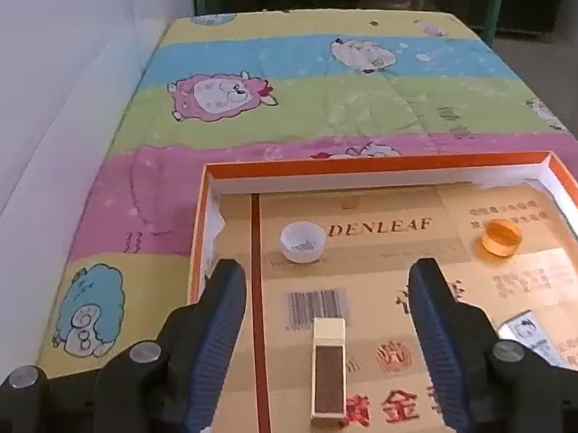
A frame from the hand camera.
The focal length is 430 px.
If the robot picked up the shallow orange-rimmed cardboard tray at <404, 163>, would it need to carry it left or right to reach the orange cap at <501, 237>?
right
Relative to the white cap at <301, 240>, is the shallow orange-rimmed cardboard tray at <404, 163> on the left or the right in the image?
right
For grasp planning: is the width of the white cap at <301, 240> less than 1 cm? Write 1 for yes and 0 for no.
0
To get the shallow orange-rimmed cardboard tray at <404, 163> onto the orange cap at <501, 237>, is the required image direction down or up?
down
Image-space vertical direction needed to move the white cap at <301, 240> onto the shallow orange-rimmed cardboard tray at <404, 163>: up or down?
up
